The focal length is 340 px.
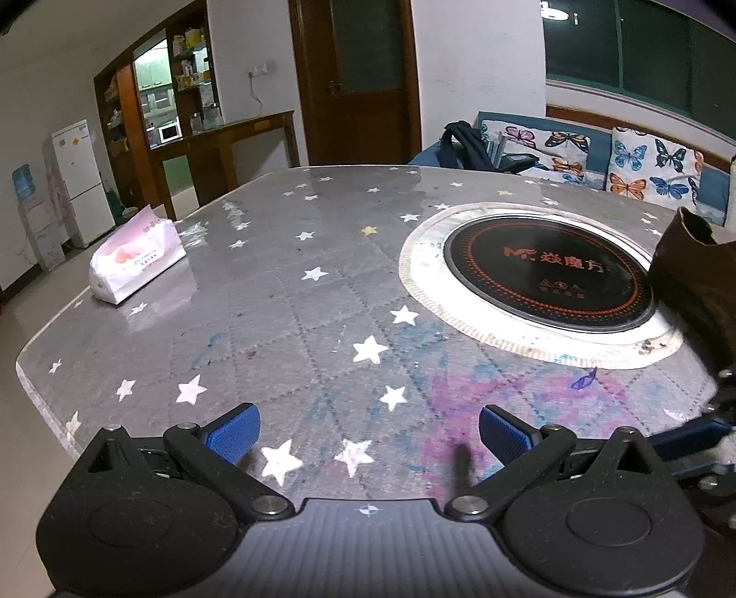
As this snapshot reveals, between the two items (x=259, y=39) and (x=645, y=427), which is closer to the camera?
(x=645, y=427)

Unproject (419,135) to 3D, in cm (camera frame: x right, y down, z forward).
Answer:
(30.8, -117.8, 190.0)

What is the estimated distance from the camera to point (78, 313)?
0.312 meters

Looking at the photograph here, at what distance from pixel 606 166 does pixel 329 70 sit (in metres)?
1.959

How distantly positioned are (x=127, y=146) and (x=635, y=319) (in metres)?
4.681

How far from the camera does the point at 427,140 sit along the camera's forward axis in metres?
1.898

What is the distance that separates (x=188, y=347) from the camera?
24.3 centimetres

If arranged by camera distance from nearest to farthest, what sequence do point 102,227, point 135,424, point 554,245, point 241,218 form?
point 135,424, point 554,245, point 241,218, point 102,227

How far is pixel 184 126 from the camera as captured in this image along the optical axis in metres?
2.491

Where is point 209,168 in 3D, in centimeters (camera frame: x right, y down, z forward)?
(-144.4, -139.1, 259.2)

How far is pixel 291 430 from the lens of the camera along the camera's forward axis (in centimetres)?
18.0

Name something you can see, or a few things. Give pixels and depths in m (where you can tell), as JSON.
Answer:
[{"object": "pink-white tissue pack", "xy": [138, 255], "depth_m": 0.324}, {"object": "table", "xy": [276, 322], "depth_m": 0.258}, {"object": "round black induction hob", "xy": [548, 276], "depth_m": 0.288}, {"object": "brown shoe", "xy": [695, 281]}]

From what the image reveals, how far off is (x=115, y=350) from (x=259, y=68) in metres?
2.605

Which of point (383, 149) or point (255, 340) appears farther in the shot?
point (383, 149)

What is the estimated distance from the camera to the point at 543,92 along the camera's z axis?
1435mm

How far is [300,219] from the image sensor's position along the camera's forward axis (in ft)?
1.432

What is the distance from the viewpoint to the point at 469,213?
41.2 cm

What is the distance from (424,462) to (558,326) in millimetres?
151
